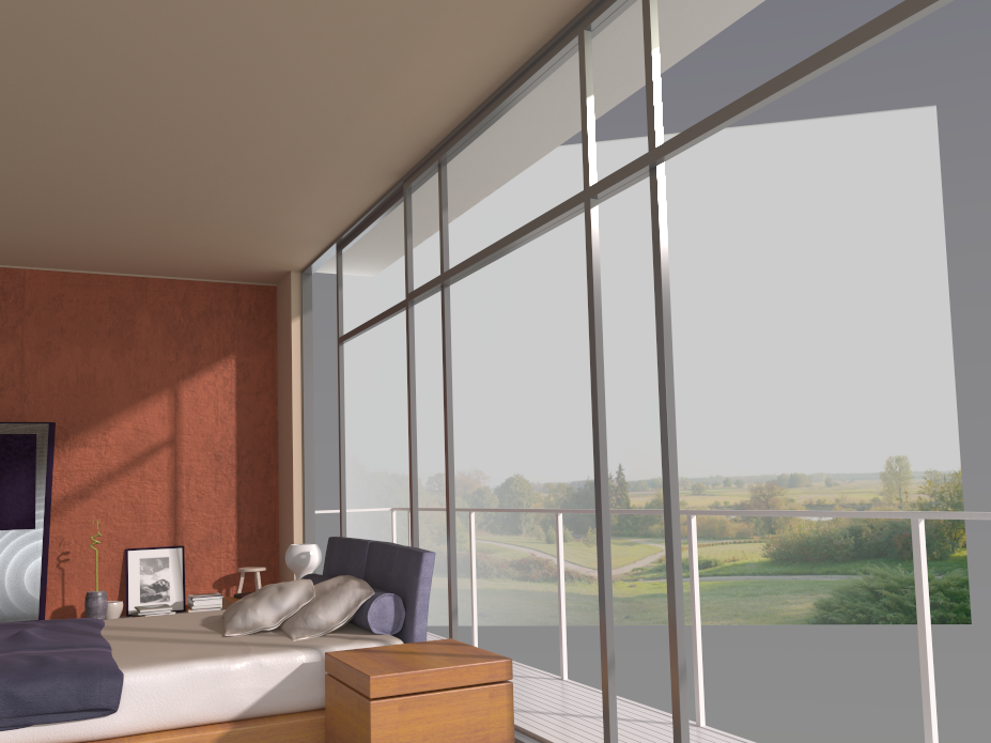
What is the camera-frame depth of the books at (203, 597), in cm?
784.2
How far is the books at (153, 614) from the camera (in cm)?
767.5
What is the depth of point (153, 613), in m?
7.652
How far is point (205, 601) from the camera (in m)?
7.815
